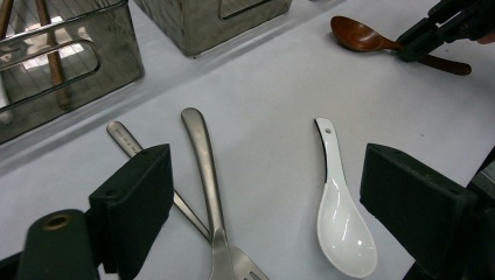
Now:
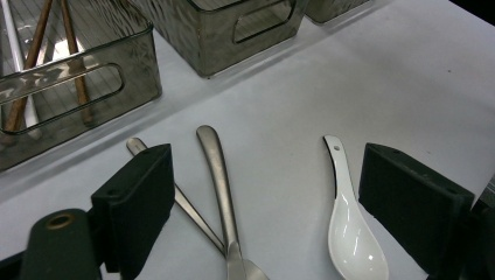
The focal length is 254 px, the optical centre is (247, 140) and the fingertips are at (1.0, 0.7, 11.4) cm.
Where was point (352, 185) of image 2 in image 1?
[343, 170]
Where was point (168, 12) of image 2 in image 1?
out of view
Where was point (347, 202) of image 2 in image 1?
[337, 187]
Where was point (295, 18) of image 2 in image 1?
out of view
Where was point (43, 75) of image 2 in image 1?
[10, 50]
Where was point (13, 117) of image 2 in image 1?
out of view
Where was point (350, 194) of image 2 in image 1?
[341, 179]
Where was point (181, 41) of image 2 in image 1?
[164, 17]
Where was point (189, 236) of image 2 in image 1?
[174, 223]
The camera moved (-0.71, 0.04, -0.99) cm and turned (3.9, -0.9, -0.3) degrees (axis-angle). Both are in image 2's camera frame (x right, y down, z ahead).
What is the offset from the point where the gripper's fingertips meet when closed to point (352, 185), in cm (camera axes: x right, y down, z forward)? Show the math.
In image 1: (343, 170)
Lens distortion: small
With the camera's turn undone = (343, 170) rotated by (-3.9, 0.9, 0.3) degrees = (348, 188)
Disparity in x = 348 - 352 = -4 px, too small to triangulate
Depth by eye ~ 21.8 cm
Right of the camera = (x - centre x) * depth / focal length = (352 - 247) * 21.8 / 254 = 9.0 cm
Down from the camera = (y - centre y) * depth / focal length = (185 - 140) * 21.8 / 254 = 3.9 cm
Offset = (right, down, depth) - fingertips = (9.0, 3.9, 21.8) - (1.0, 0.7, 11.4) = (8.0, 3.2, 10.4) cm
Is that point where the fingertips would close? no
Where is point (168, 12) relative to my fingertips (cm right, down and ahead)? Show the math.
In image 1: out of view, so can't triangulate
Depth by eye ~ 24.5 cm
Right of the camera ~ -7.7 cm
Down from the camera ~ -12.5 cm
Offset = (right, down, depth) - fingertips = (-7.7, -12.5, 24.5) - (1.0, 0.7, 11.4) = (-8.7, -13.2, 13.1) cm
Is that point where the fingertips would close? no
